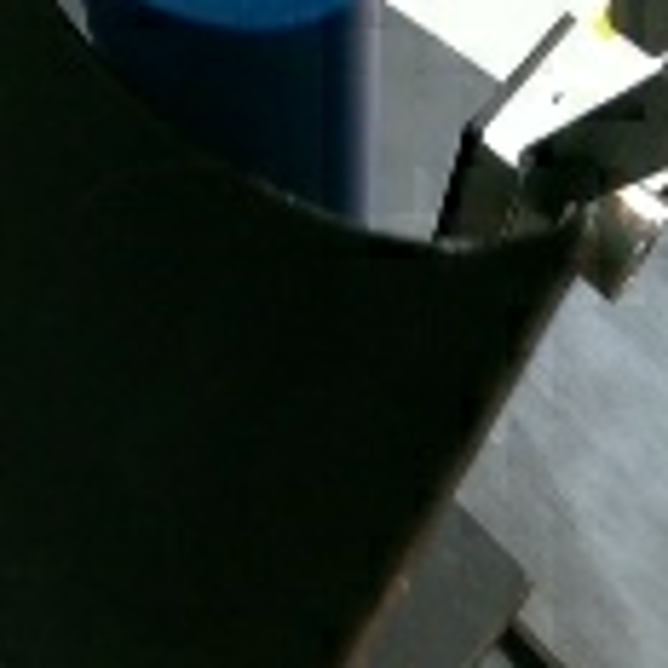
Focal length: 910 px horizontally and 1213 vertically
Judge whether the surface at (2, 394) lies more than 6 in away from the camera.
No.
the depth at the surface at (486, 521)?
The camera is 33.4 cm from the surface at (486, 521).
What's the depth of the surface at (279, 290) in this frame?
About 10.8 cm from the camera.
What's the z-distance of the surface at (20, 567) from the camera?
The depth is 11.8 cm.
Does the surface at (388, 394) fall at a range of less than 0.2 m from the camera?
Yes.
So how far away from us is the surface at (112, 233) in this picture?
Looks like 11.7 cm.
